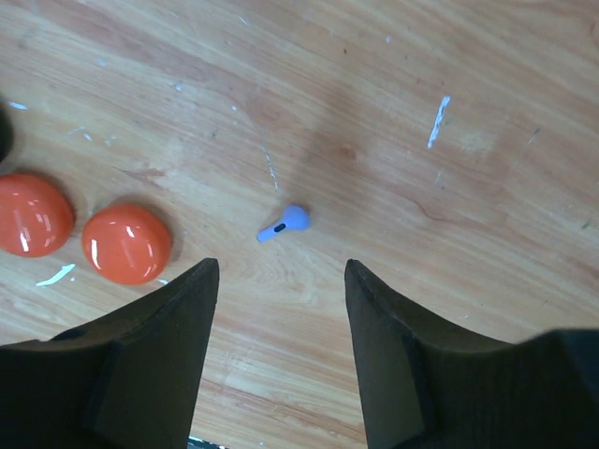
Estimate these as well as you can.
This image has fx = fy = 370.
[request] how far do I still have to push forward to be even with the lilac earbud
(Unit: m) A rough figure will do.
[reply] 0.05
